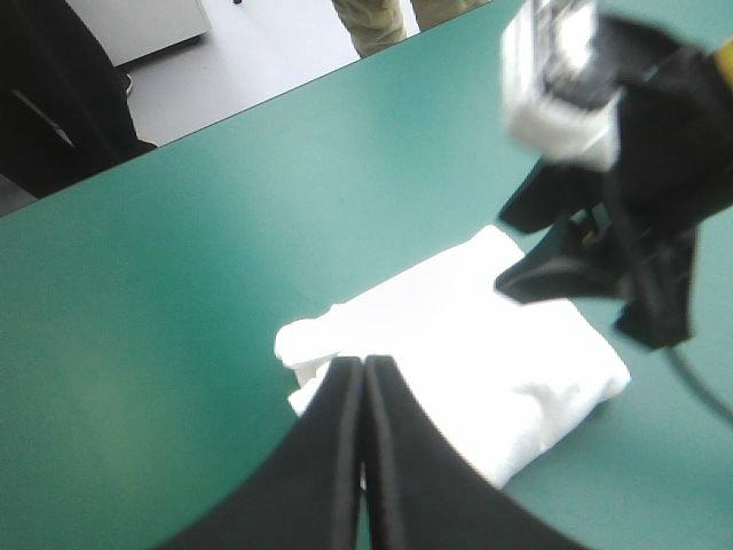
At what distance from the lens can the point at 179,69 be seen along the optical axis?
2.039 meters

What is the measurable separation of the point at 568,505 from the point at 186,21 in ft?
6.839

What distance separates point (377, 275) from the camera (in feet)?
1.680

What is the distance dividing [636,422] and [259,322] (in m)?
0.310

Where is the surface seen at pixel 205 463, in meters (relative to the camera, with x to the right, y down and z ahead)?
(-0.123, 0.170, 0.447)

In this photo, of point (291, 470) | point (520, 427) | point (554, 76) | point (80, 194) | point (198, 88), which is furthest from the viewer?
point (198, 88)

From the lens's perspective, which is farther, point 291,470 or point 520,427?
point 520,427

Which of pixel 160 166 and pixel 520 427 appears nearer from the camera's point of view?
pixel 520 427

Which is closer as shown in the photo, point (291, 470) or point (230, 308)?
point (291, 470)

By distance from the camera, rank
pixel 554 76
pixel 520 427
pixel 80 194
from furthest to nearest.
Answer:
pixel 80 194
pixel 520 427
pixel 554 76

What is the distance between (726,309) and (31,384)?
586 mm

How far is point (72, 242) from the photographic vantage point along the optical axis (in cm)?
58.1

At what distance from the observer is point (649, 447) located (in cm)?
41.0

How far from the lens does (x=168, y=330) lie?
0.513 metres

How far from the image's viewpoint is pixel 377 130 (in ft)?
1.986

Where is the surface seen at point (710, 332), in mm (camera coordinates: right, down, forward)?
(271, 67, 445)

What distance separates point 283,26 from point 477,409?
76.69 inches

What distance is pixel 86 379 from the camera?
1.635ft

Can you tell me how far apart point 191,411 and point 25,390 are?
0.157 meters

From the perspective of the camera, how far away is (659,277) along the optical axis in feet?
0.864

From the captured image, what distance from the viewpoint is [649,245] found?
0.266m

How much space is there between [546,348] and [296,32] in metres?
1.874

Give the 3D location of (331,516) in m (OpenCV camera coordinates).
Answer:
(-0.003, 0.030, 0.064)
